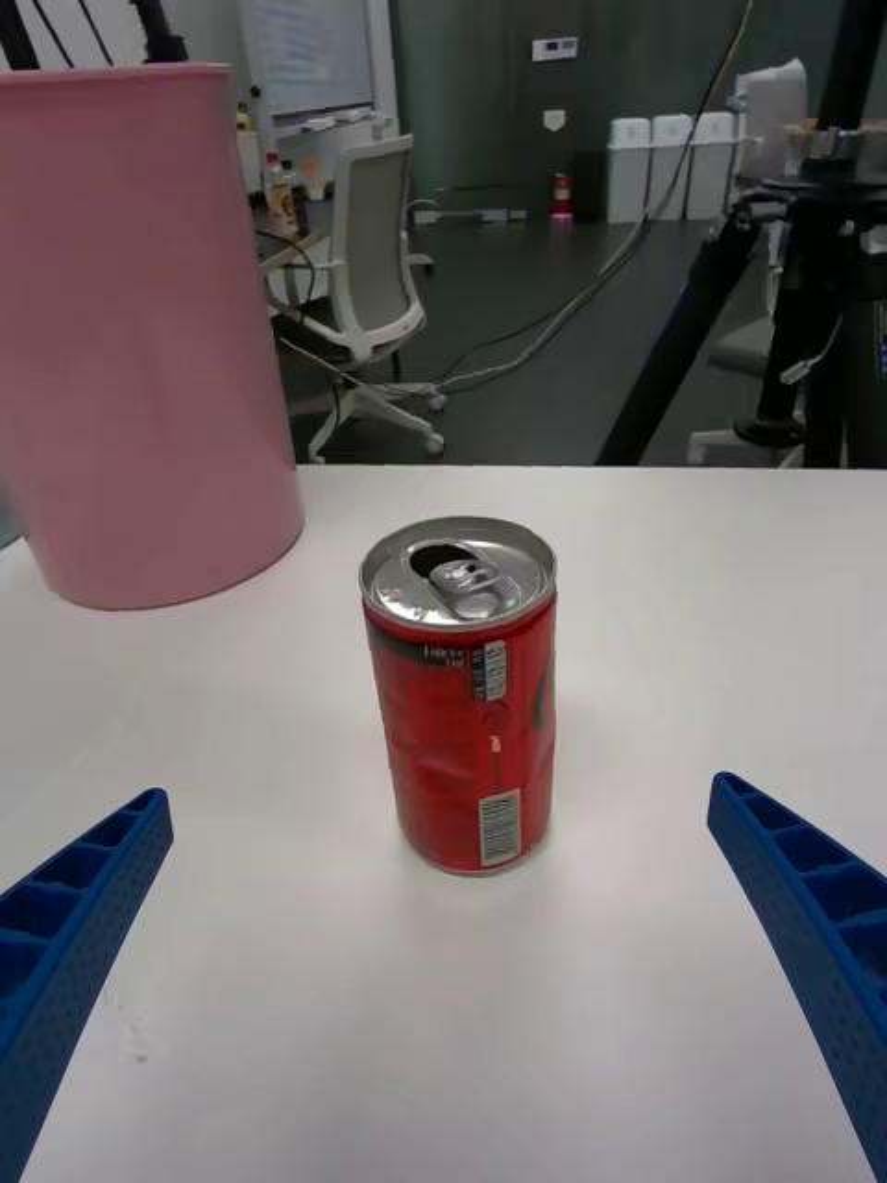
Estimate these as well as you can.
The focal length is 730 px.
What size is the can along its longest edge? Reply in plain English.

It's 11.2 centimetres long.

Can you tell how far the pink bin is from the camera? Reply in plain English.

I'd say 29.8 centimetres.

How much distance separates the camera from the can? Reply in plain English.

18.5 centimetres from the camera.

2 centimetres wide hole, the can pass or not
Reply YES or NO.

NO.

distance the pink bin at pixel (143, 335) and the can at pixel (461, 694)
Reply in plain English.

21.6 centimetres

